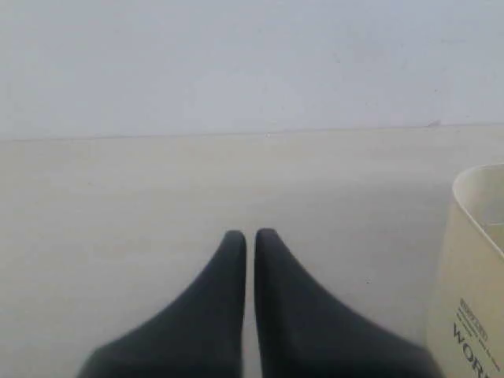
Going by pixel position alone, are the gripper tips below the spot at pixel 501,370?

No.

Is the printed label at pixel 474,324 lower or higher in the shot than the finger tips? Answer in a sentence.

The printed label at pixel 474,324 is lower in the shot.

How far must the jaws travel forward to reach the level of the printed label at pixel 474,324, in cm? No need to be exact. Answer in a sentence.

In the gripper's forward direction, the gap from the tips to the printed label at pixel 474,324 measures 9 centimetres.

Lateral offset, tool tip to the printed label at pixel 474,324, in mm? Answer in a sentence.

The lateral move that lines the hand up with the printed label at pixel 474,324 is 132 millimetres right.

